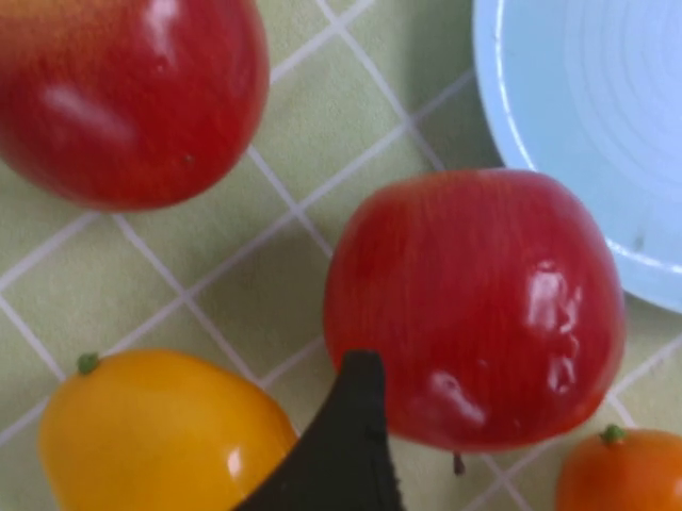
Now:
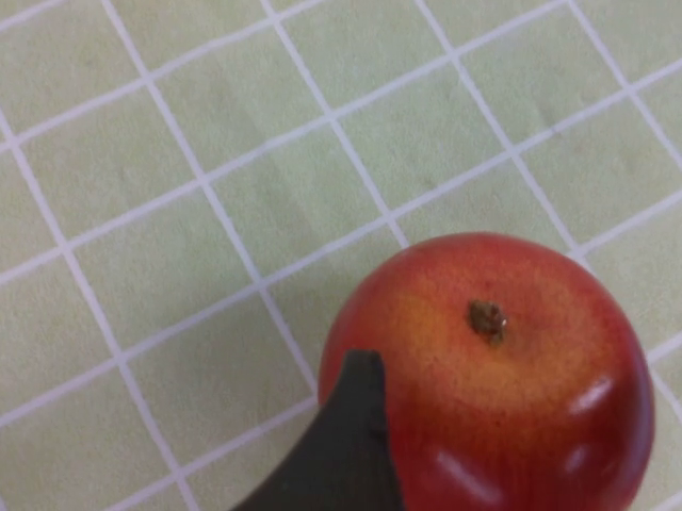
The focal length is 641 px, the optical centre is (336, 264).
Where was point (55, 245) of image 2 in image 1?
out of view
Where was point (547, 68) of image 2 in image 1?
out of view
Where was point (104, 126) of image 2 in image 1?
out of view
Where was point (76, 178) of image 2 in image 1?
out of view
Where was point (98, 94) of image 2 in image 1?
out of view
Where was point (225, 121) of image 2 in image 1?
out of view
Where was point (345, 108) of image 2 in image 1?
out of view
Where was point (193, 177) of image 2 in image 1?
out of view
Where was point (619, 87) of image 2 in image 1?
out of view
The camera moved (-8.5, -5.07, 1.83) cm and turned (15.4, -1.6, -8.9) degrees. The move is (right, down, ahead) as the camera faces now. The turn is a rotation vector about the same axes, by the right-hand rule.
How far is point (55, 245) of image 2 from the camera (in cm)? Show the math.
Same point in image 1: out of view, so can't triangulate
Depth by eye ~ 21.1 cm
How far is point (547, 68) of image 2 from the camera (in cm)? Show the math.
Same point in image 1: out of view, so can't triangulate
Depth by eye ~ 23.1 cm
